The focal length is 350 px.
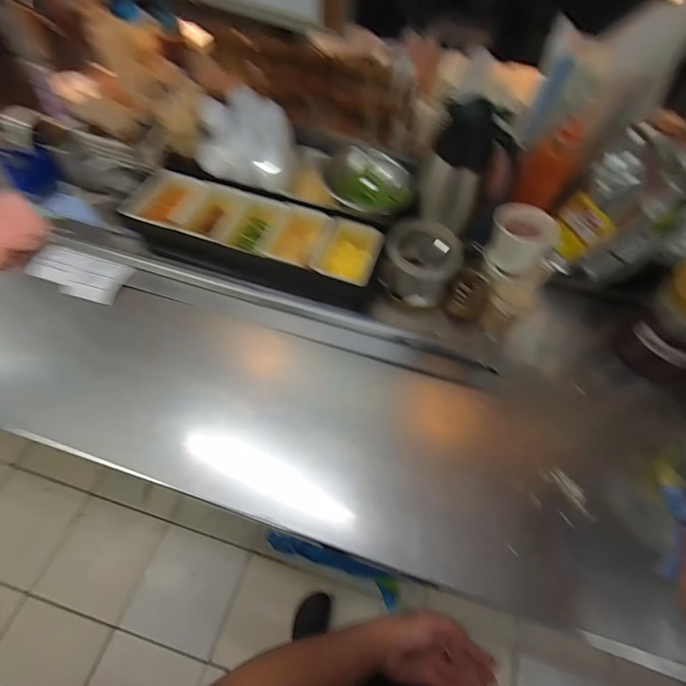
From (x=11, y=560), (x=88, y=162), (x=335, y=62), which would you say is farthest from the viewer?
(x=11, y=560)

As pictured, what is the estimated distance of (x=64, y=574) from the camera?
3.700 ft

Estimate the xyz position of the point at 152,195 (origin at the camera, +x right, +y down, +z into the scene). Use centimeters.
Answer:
(-35.8, -27.9, 68.4)

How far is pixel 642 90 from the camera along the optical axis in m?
0.514

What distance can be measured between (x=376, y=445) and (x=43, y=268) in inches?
38.08

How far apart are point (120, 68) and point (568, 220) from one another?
88.6 cm

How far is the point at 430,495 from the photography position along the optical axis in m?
1.109

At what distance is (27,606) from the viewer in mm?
1072

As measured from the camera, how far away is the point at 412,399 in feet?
3.612

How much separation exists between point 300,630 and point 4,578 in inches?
36.27

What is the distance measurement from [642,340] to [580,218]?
9.44 inches

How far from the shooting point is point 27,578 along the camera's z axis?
3.604 ft

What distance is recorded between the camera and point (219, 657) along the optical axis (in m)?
1.026

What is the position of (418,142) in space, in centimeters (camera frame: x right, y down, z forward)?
(14.0, -36.7, 64.5)

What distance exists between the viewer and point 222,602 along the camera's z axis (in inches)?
42.62

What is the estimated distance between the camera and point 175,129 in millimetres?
649

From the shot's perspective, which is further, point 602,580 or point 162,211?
point 162,211

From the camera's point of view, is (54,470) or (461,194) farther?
(54,470)

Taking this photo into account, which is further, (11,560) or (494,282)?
(11,560)

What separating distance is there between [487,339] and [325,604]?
962 millimetres

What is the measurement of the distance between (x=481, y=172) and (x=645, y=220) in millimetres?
270

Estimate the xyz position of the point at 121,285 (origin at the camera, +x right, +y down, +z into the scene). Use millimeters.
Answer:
(-405, -105, 662)

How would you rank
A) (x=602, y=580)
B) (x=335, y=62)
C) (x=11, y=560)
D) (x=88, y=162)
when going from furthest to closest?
(x=11, y=560)
(x=88, y=162)
(x=335, y=62)
(x=602, y=580)
